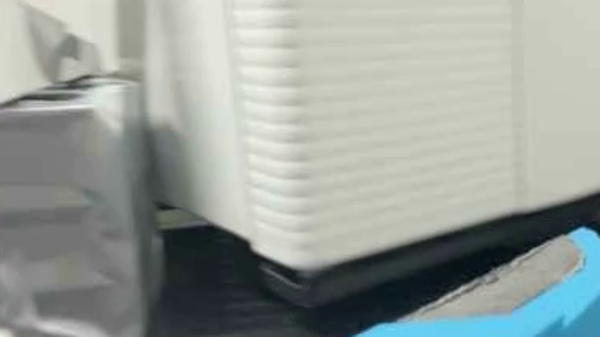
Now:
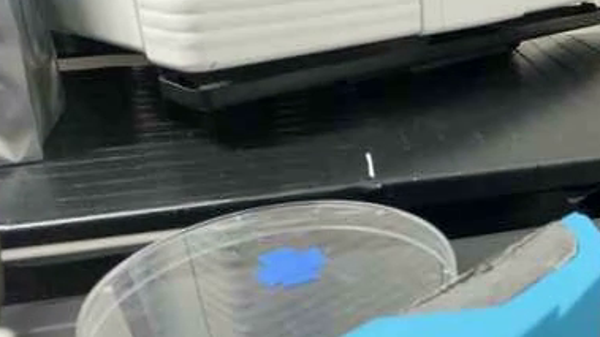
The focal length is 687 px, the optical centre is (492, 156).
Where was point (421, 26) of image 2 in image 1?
[517, 203]
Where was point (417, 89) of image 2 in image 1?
hidden
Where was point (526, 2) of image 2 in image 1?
out of view
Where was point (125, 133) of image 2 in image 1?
[222, 316]
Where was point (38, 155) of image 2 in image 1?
out of view
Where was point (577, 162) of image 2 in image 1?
out of view
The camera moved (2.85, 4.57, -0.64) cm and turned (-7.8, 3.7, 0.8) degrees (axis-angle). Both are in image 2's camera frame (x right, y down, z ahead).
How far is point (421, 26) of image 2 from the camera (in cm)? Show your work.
Same point in image 1: (517, 203)
Lens distortion: small
Without the rotation = (517, 203) rotated by (7.8, -3.7, -0.8) degrees = (473, 109)
Parallax in y = 109 - 26 = 83 px
Pixels from centre = 109 - 156 = -47 px
Depth = (focal length · move down - pixels from centre · move ahead) / parallax = (687 · 4.57 - (-47) · (-0.64)) / 83 = (3139.59 - 30.08) / 83 = 3109.51 / 83 = 37.5 cm
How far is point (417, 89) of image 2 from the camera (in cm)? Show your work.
Same point in image 1: hidden, so can't triangulate
Estimated depth ≈ 40.0 cm
